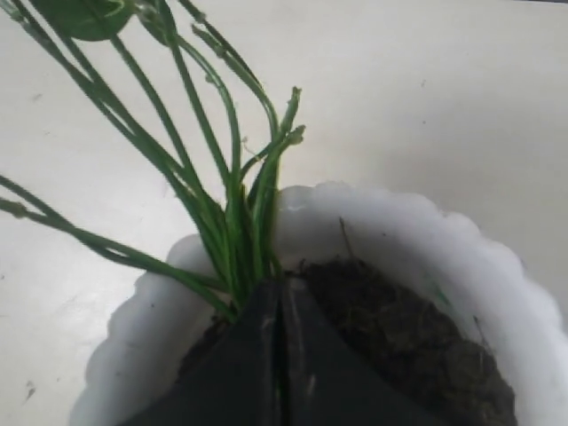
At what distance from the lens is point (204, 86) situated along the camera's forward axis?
35.3 cm

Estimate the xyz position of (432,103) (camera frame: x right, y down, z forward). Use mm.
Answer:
(94, -58, 277)

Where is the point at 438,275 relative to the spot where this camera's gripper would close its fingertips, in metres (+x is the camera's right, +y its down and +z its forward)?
(0.047, -0.008, 0.012)

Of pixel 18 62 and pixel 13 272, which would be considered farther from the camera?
pixel 18 62

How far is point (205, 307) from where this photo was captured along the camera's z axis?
146mm

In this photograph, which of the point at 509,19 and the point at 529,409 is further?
the point at 509,19

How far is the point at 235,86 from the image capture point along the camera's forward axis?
343 mm

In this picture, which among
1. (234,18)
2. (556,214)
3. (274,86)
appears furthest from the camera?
(234,18)

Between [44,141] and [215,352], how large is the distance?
340mm

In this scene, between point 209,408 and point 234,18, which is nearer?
point 209,408

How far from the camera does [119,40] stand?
43.9 centimetres

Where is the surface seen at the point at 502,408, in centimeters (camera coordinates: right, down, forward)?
(5.5, 5.3, 11.0)

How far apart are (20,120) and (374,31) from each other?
0.31m

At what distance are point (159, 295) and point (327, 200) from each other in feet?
0.20

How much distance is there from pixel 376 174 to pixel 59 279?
198mm

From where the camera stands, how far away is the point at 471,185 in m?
0.23

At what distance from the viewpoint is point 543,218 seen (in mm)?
212

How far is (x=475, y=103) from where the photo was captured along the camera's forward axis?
0.27 metres

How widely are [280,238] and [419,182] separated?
12.0cm

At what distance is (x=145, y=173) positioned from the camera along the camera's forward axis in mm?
304

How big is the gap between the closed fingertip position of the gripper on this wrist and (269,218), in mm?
38

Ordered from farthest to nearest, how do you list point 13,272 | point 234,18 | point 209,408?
point 234,18, point 13,272, point 209,408

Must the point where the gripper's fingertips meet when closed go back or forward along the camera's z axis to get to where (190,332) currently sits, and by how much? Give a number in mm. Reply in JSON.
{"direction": "forward", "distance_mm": 22}

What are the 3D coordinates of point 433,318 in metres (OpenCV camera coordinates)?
(0.046, 0.037, 0.134)

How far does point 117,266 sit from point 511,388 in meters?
0.21

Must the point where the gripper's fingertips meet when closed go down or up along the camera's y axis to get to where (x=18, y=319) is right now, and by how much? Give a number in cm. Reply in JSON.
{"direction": "down", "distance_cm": 4.0}

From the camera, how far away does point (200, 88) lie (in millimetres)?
352
